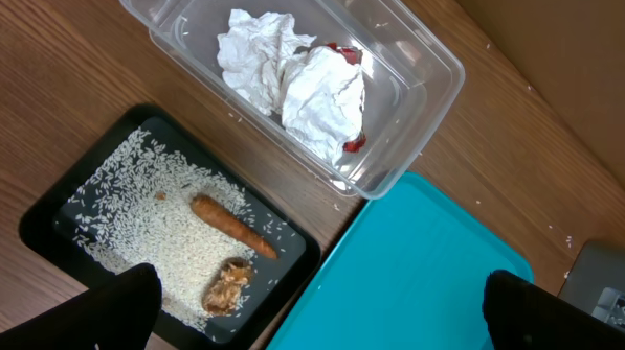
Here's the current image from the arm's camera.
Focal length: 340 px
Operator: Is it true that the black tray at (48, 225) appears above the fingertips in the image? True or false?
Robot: True.
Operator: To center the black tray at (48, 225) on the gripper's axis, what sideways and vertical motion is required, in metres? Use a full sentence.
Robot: To center the black tray at (48, 225) on the tool axis, the gripper moves 0.297m to the left and 0.148m down.
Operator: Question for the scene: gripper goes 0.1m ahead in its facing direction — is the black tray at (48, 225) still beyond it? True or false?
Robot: True
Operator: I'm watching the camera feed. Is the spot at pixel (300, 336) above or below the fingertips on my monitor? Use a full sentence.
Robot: In the camera image, the spot at pixel (300, 336) is below the fingertips.
